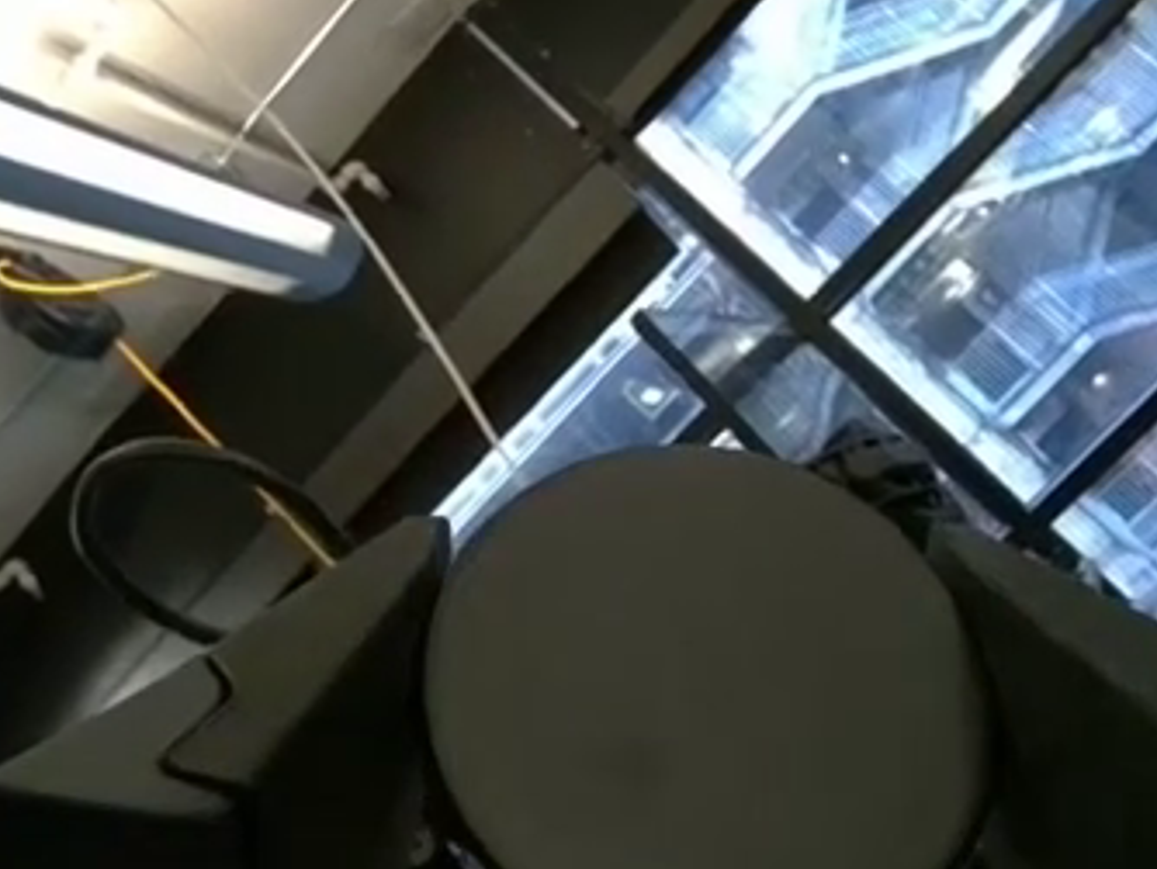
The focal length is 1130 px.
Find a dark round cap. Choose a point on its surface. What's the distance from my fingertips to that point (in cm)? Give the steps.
Where the fingertips would meet: at (682, 571), depth ≈ 11.0 cm
Dark round cap: at (701, 690), depth ≈ 8.7 cm
Forward = object depth - fingertip depth = 8.7 - 11.0 = -2.3 cm
Right of the fingertips ≈ -0.1 cm
Down from the fingertips ≈ 0.6 cm
Total distance = √(forward² + right² + down²) = √((-2.3)² + (-0.1)² + 0.6²) = 2.4 cm
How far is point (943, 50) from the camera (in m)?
3.064
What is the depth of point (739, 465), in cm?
10.1
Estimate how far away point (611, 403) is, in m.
3.215
